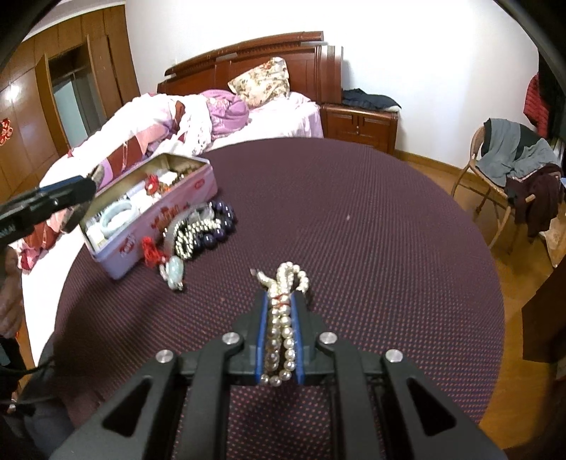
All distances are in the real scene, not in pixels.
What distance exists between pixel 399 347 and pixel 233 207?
0.243 m

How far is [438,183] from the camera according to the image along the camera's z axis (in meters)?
1.308

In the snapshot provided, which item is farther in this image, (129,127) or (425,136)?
(425,136)

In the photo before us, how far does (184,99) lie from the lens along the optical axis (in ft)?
2.873

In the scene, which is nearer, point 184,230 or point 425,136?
point 184,230

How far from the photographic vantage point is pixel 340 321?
155 mm

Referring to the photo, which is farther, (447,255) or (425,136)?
(425,136)

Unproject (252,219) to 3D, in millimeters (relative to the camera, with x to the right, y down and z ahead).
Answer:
(-29, -26, 256)

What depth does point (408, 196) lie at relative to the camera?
0.249m

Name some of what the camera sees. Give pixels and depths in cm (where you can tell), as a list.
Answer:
- tin (159, 226): 24.3 cm
- chair (495, 184)
- jade pendant (175, 272): 19.8 cm
- round table (354, 230): 22.2 cm
- pearl necklace (288, 272)

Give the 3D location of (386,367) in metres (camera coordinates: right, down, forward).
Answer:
(0.040, 0.045, 0.061)

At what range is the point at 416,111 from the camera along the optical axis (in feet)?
4.047

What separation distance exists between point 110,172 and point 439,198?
103.0 centimetres

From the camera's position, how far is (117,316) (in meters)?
0.172

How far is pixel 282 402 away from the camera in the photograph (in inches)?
4.58

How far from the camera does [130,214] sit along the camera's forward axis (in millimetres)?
277

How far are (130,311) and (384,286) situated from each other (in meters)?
0.247

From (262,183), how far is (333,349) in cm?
27.1
